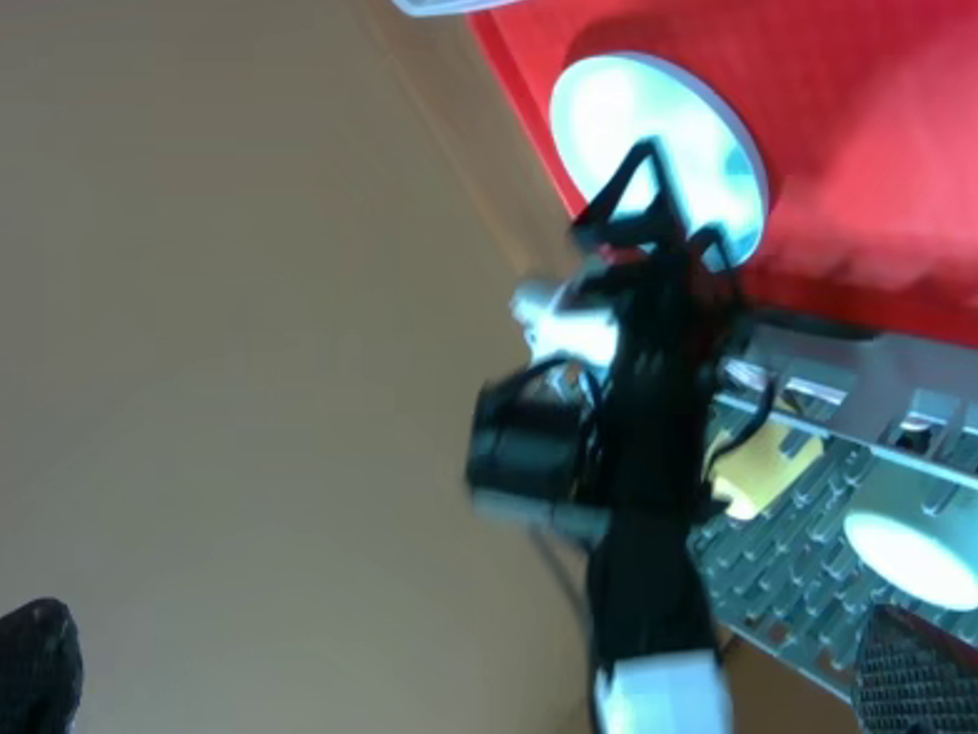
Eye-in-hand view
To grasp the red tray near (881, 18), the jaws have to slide right.
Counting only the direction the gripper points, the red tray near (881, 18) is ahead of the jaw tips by 0.352 m.
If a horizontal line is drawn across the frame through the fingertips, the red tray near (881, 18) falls above it.
